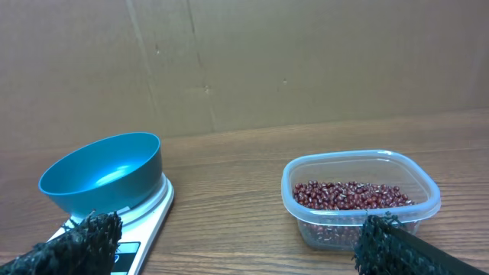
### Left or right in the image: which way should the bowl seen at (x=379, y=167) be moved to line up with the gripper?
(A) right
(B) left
B

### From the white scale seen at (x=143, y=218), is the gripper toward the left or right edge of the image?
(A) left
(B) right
B

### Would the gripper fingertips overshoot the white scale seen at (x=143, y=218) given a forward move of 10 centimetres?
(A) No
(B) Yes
A

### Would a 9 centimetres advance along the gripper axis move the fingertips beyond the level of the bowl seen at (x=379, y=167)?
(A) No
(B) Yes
A

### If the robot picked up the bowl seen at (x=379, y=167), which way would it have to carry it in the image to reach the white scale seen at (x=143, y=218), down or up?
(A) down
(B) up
A

